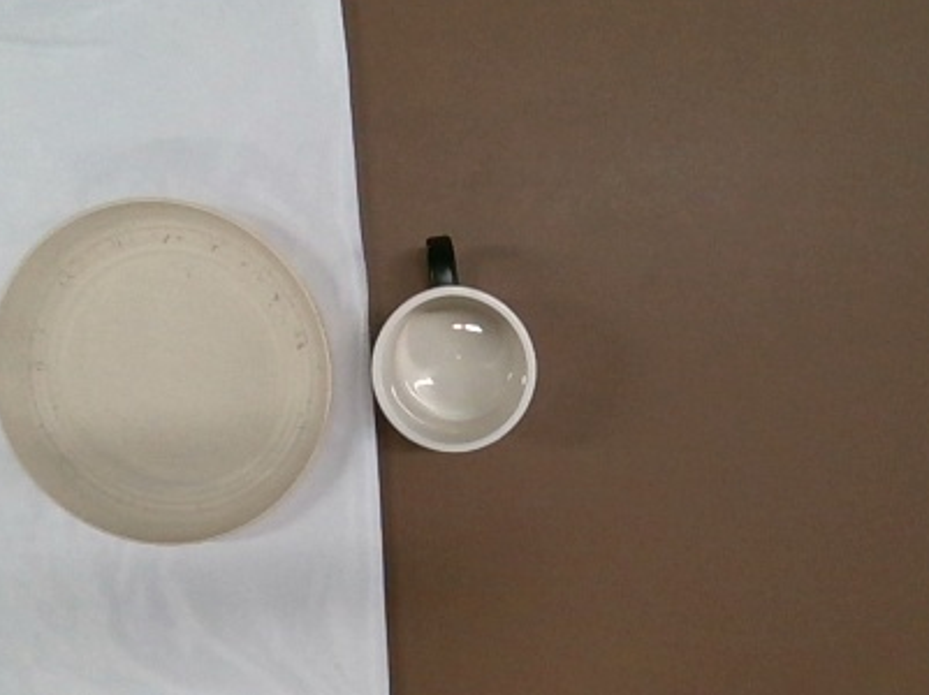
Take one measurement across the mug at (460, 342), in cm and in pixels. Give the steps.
Actual size: about 10.2 cm
Edge pixels: (382, 411), (504, 304)
Size in the image = sqrt((504 - 382)^2 + (411 - 304)^2) = 162 px
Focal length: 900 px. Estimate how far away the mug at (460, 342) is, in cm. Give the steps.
Depth = focal length * actual size / size in the image = 900 * 10.2 / 162 = 56.7 cm
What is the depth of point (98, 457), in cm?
60.7
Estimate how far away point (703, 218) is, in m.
0.576
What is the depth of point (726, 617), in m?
0.617
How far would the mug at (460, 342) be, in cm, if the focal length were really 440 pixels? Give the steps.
Depth = focal length * actual size / size in the image = 440 * 10.2 / 162 = 27.7 cm
